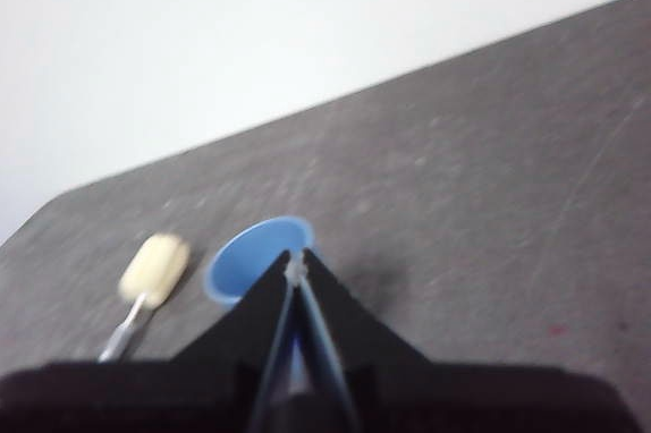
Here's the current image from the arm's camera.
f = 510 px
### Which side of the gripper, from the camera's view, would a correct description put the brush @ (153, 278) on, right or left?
Left

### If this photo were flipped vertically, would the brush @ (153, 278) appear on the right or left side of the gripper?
Left

